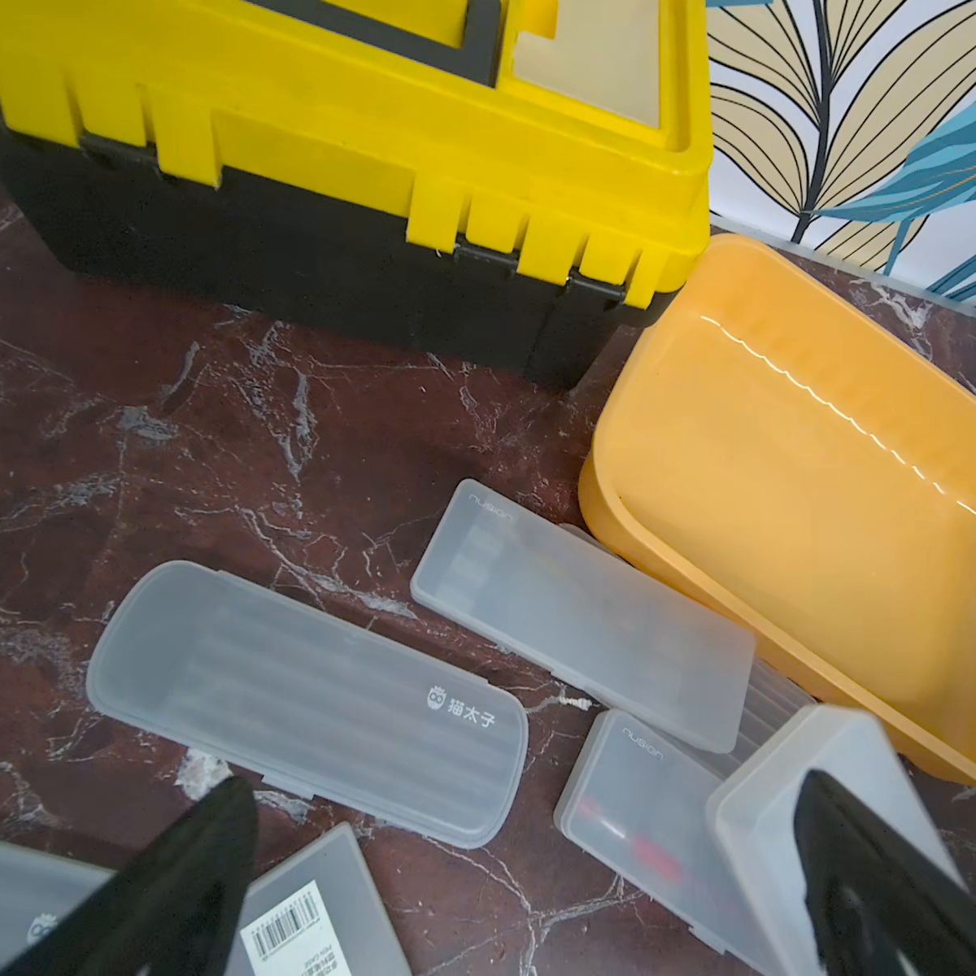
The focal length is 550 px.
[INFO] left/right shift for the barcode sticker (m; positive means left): +0.103
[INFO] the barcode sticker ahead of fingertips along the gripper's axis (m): 0.068
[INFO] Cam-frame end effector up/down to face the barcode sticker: down
